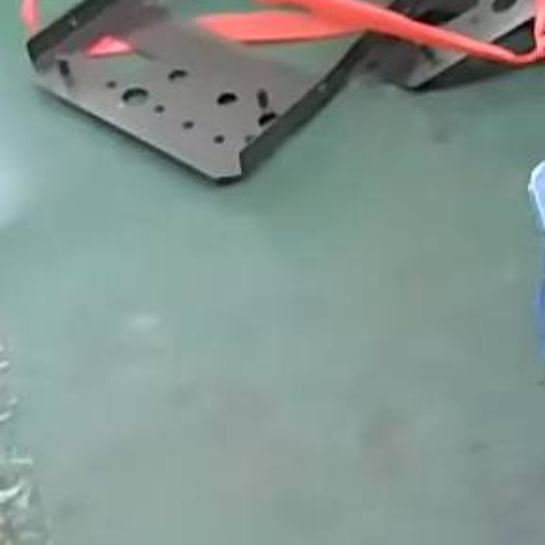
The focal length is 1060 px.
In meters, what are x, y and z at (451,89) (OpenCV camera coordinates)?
(0.093, -0.094, 0.550)

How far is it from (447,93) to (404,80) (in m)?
0.024

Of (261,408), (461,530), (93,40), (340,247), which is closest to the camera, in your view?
(461,530)

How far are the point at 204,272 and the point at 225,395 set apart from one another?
2.68 inches

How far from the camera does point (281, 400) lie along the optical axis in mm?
440

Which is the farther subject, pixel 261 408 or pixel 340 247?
pixel 340 247

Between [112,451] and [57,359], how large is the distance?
5.5 centimetres

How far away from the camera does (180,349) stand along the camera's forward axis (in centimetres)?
46.1

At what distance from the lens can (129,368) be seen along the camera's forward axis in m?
0.456

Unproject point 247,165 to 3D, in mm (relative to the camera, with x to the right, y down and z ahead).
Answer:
(-12, -52, 517)

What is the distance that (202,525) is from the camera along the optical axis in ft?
1.333

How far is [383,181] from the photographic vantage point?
520 millimetres

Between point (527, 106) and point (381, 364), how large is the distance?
17.4cm

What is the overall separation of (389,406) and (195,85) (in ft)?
0.713

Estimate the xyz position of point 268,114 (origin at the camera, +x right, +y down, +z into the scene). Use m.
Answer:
(-0.002, -0.079, 0.537)

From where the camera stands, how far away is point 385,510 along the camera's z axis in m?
0.403

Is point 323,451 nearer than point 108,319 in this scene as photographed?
Yes

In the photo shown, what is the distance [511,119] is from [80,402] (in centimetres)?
25.7

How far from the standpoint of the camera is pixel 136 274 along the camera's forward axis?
488 mm

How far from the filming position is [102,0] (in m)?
0.607

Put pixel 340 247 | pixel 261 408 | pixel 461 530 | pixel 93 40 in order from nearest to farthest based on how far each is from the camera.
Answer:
1. pixel 461 530
2. pixel 261 408
3. pixel 340 247
4. pixel 93 40

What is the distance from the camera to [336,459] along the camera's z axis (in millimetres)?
420

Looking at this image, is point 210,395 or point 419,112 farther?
point 419,112
